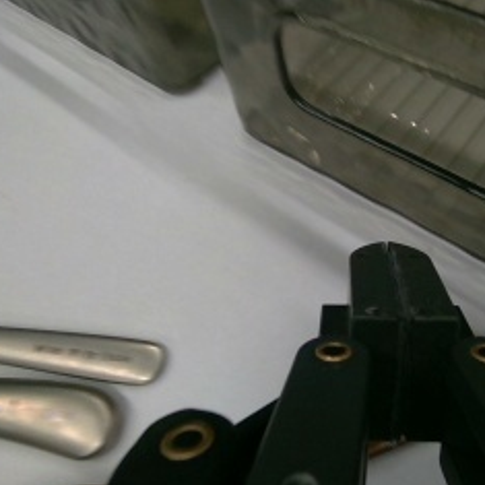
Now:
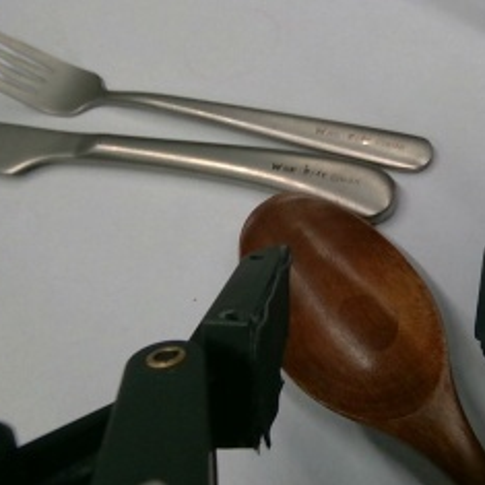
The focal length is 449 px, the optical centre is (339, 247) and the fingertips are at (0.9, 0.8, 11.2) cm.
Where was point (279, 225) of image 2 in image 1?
out of view
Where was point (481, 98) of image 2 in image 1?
[220, 284]
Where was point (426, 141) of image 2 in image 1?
[159, 345]
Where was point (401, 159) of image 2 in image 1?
[132, 371]
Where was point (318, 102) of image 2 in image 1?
[53, 305]
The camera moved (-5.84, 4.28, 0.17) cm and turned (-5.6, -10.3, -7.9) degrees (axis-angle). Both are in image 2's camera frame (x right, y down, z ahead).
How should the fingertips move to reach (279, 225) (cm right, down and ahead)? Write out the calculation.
Same point in image 1: out of view, so can't triangulate
Depth by eye ≈ 11.2 cm
Right of the camera = (x - centre x) * depth / focal length = (279 - 339) * 11.2 / 449 = -1.5 cm
Down from the camera = (y - centre y) * depth / focal length = (225 - 247) * 11.2 / 449 = -0.5 cm
From the fingertips = (right, down, depth) - fingertips = (-1.5, -0.5, 11.2) - (0.9, 0.8, 11.2) = (-2.4, -1.3, 0.0) cm
Is that point where the fingertips would close? maybe
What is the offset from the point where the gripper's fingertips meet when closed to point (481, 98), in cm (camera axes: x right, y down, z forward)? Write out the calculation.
Same point in image 1: (220, 284)
Lens distortion: small
With the camera's turn undone = (220, 284) rotated by (5.6, 10.3, 7.9) degrees = (302, 229)
Shift in x = 302 - 481 = -179 px
Pixels from centre = 302 - 339 = -37 px
Depth = (focal length * move right - pixels from centre * move ahead) / shift = (449 * (-5.84) - (-37) * 0.17) / (-179) = (-2622.16 - (-6.29)) / (-179) = -2615.87 / (-179) = 14.6 cm
Right of the camera = (x - centre x) * depth / focal length = (481 - 339) * 14.6 / 449 = 4.6 cm
Down from the camera = (y - centre y) * depth / focal length = (98 - 247) * 14.6 / 449 = -4.8 cm
From the fingertips = (right, down, depth) - fingertips = (4.6, -4.8, 14.6) - (0.9, 0.8, 11.2) = (3.7, -5.6, 3.4) cm
Is that point where the fingertips would close? no
